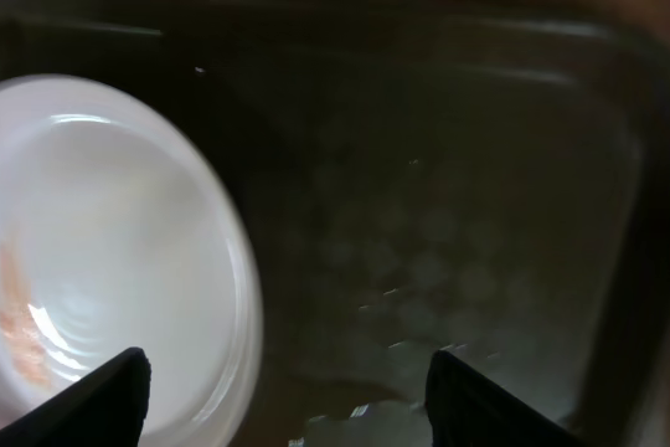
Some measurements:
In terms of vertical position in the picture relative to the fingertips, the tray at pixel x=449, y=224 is further up.
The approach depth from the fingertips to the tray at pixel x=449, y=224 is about 6.7 centimeters.
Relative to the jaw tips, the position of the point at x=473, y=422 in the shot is lower.
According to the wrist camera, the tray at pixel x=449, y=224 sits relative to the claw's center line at 0.7 centimeters up.
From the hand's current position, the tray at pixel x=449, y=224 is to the right.
